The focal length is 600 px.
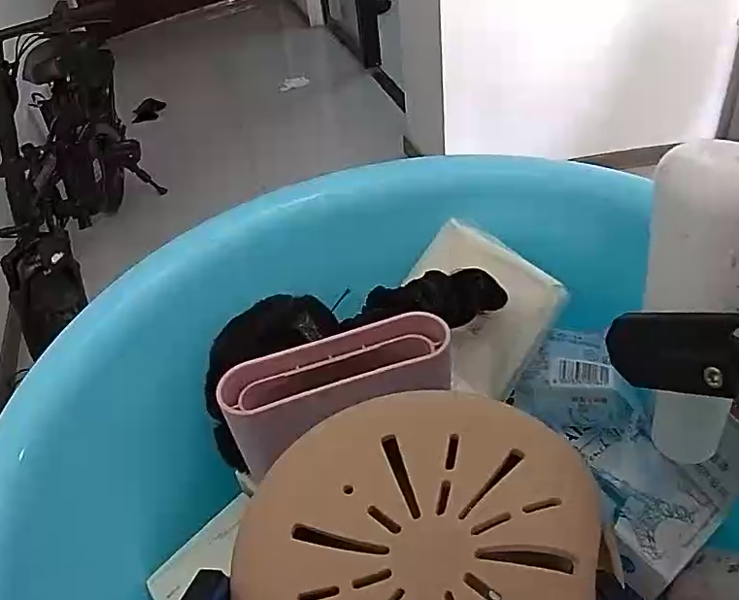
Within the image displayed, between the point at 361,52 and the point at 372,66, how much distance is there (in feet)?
0.285

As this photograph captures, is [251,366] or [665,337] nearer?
[665,337]

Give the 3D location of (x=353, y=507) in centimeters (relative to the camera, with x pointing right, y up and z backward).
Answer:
(-0.3, -4.0, -11.0)

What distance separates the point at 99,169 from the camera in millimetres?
1511

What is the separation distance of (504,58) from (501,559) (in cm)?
145.3

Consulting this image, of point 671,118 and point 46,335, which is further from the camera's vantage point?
point 671,118

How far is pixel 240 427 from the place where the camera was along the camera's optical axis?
0.147m

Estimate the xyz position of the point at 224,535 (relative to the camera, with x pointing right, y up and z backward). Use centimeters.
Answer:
(-5.0, -7.7, -18.4)

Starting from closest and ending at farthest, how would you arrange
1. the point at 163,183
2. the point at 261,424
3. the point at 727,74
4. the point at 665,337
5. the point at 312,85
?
the point at 665,337 < the point at 261,424 < the point at 727,74 < the point at 163,183 < the point at 312,85

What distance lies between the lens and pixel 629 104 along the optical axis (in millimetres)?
1540

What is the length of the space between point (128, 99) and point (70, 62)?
1397mm

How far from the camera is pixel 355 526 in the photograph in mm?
106

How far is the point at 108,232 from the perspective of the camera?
176.0 centimetres

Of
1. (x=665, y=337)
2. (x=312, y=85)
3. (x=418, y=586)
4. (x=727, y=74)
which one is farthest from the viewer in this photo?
(x=312, y=85)

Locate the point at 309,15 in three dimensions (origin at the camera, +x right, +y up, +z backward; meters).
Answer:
(-0.332, 1.535, -2.920)

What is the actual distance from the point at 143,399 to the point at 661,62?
170.6 centimetres

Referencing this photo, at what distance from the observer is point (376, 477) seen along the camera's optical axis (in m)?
0.114

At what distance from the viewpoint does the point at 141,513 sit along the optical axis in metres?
0.186

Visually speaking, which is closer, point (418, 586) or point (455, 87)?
point (418, 586)

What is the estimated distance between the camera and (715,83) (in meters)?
1.543

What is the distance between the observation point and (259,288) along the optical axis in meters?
0.222

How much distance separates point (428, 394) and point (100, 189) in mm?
1611

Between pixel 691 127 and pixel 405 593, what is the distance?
195.2 cm
